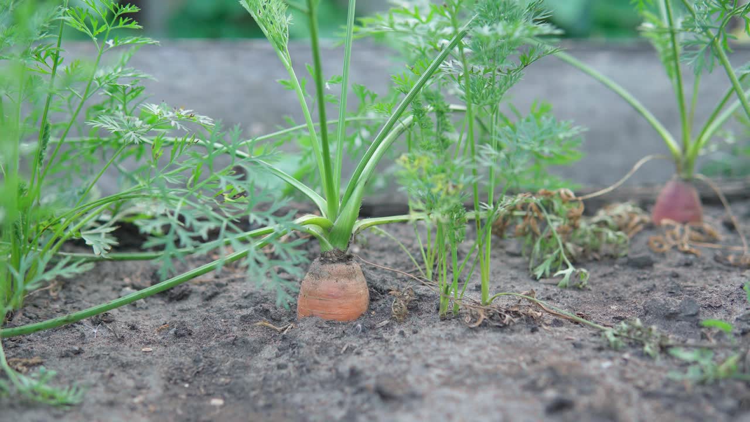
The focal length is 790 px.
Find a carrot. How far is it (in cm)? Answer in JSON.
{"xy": [334, 289], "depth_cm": 44.0}
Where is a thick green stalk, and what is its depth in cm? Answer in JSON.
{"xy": [379, 151], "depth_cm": 46.1}
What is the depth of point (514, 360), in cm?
38.5
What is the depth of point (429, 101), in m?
0.412
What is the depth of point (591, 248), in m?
0.562
